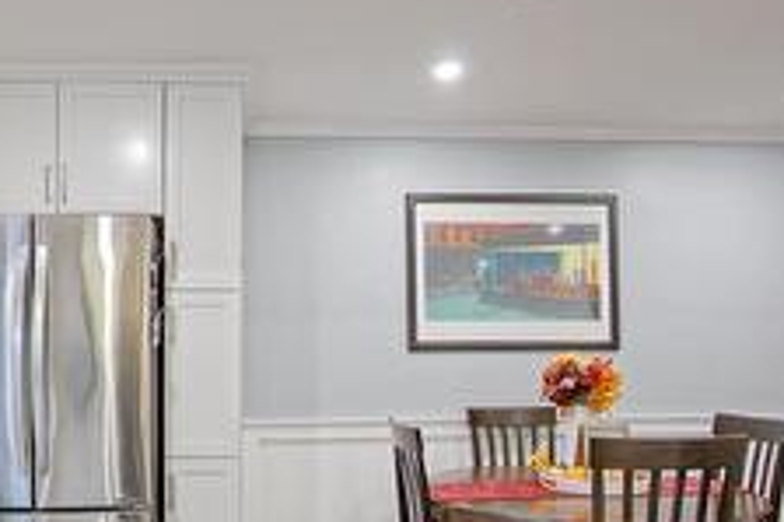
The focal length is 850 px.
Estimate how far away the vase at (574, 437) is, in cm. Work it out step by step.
Endpoints: (575, 406), (568, 468)
Actual size ~ 23.5 cm
Apparent size = sqrt((575 - 568)**2 + (468 - 406)**2) = 62 px
Depth = focal length * actual size / apparent size = 850 * 23.5 / 62 = 322.2 cm
